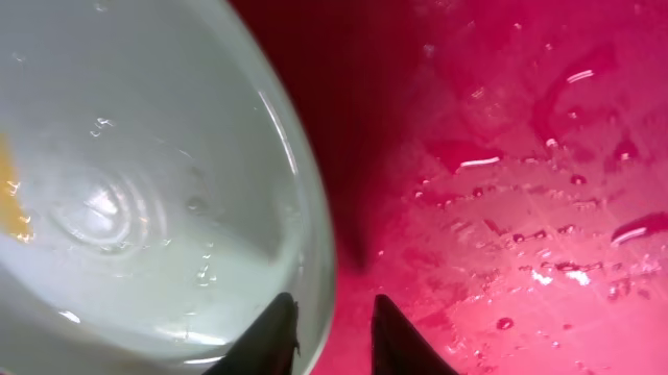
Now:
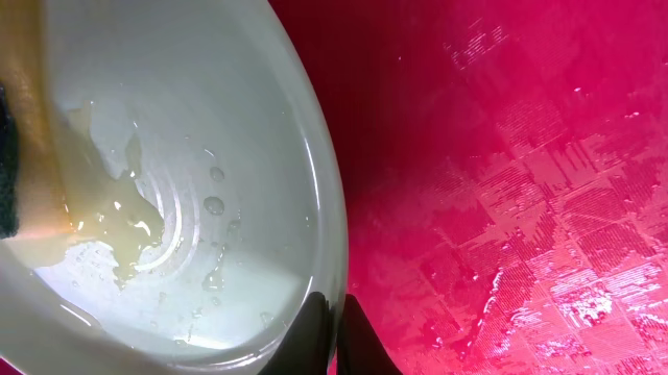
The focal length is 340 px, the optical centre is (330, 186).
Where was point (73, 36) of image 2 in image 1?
out of view
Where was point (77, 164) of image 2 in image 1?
out of view
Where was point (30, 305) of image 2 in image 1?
out of view
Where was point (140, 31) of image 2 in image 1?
out of view
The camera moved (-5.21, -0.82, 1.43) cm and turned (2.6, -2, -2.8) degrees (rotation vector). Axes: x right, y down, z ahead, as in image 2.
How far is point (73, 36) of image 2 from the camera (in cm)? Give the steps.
In image 1: out of view, so can't triangulate
Depth ≈ 10.1 cm
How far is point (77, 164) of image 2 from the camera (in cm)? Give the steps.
In image 1: out of view, so can't triangulate
Depth ≈ 11.8 cm
